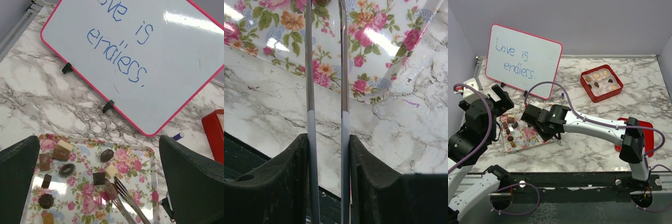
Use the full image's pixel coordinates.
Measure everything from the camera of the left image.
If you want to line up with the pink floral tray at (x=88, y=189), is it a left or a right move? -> left
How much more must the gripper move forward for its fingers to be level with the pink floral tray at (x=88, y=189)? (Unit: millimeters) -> around 79 mm
